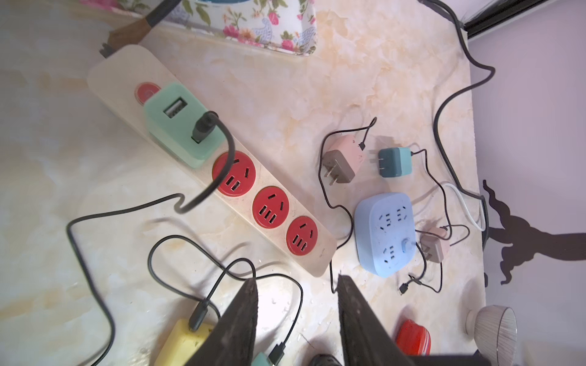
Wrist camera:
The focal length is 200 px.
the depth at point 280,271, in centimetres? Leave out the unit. 22.8
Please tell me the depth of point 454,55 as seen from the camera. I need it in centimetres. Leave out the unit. 47.1
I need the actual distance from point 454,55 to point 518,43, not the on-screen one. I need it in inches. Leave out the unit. 6.8
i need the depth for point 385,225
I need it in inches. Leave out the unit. 10.8
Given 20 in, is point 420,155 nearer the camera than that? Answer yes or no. Yes
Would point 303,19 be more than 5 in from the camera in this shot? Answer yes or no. Yes
